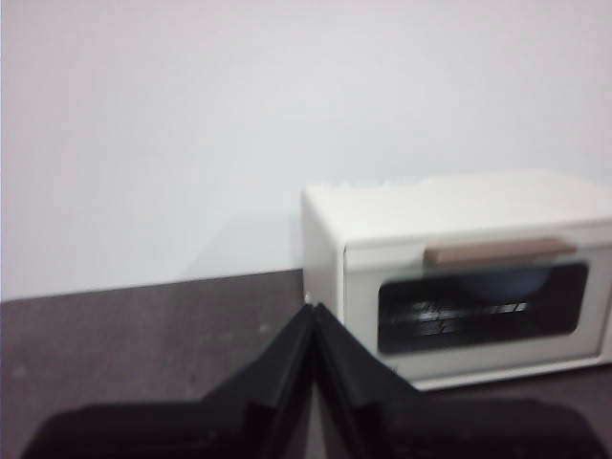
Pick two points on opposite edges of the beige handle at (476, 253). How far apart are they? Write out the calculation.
Real size ≈ 13.7 cm
Edges: (423, 258), (574, 245)
Size in the image = √((574 - 423)² + (258 - 245)²) = 152 px
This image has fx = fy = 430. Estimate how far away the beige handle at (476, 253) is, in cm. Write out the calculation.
Depth = focal length · real size / size in the image = 430 · 13.7 / 152 = 38.8 cm
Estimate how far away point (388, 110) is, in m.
0.723
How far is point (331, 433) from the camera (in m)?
0.098
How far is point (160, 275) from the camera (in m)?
0.750
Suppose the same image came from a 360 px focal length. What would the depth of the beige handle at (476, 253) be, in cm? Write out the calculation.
Depth = focal length · real size / size in the image = 360 · 13.7 / 152 = 32.4 cm
